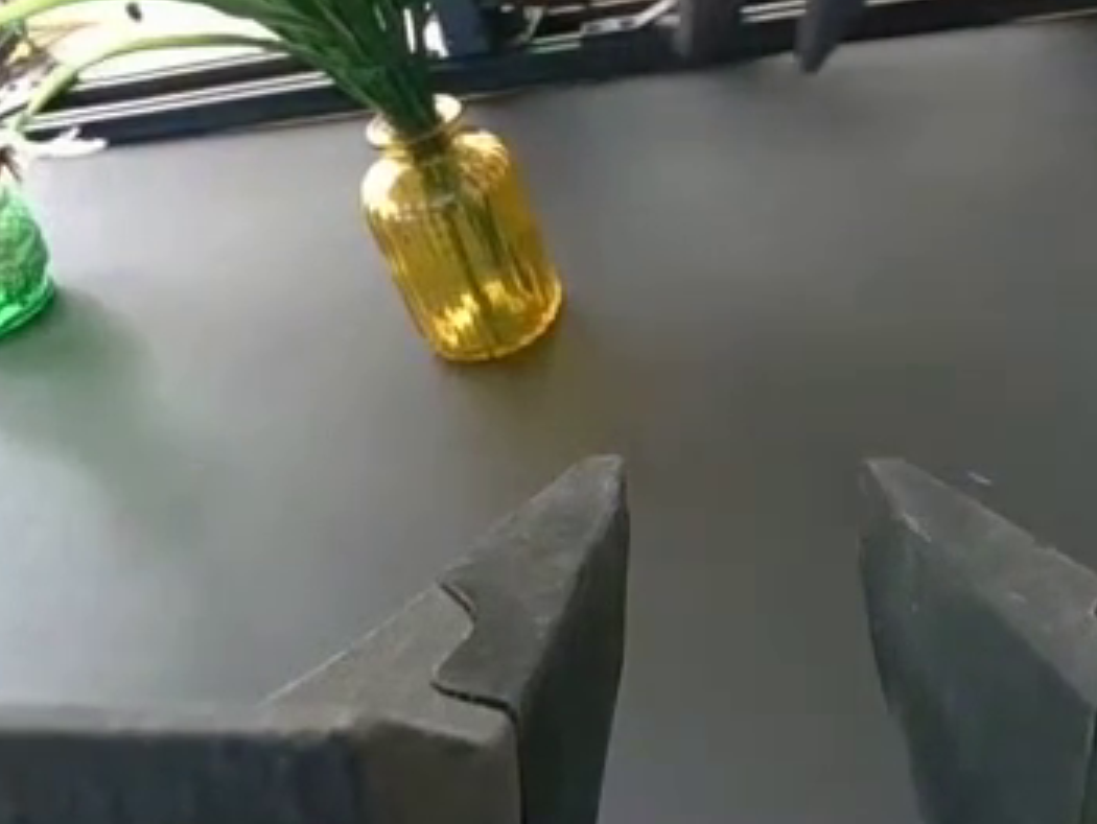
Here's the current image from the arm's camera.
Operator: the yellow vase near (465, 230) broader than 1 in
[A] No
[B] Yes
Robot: B
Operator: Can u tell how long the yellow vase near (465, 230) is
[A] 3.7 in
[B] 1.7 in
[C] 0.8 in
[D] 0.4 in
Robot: A
